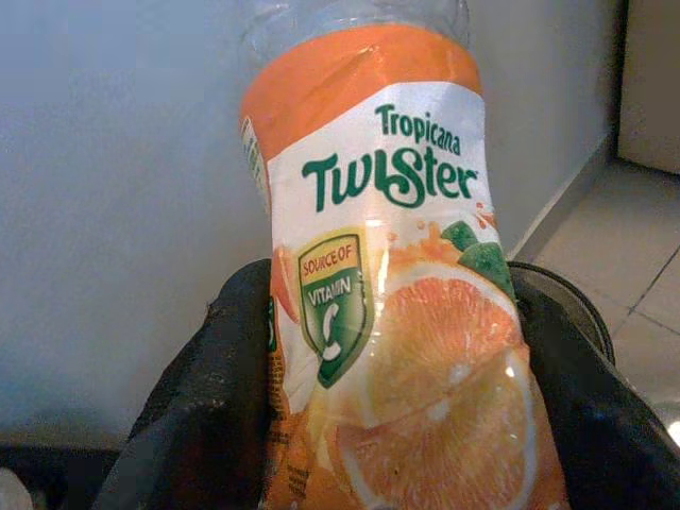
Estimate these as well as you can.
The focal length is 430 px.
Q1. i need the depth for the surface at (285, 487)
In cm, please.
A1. 6.4 cm

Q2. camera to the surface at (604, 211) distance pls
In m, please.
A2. 0.818 m

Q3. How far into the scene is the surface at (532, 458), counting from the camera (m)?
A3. 0.061 m

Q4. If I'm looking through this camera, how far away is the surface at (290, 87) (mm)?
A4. 78 mm

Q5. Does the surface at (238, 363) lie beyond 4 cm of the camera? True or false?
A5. true

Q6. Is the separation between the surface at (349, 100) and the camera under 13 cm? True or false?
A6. true

